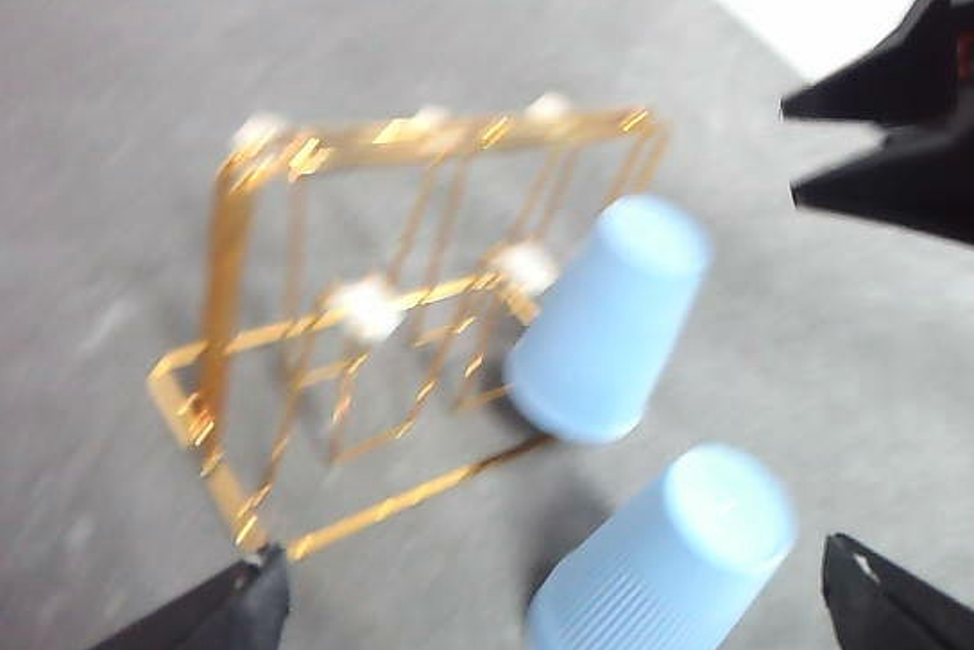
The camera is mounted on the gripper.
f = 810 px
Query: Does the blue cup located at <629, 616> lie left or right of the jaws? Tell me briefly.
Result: It's right for the blue cup located at <629, 616>.
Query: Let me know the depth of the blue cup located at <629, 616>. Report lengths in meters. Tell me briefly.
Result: Depth: 0.320m.
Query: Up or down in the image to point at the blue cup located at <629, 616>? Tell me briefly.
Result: Go down to aim at the blue cup located at <629, 616>.
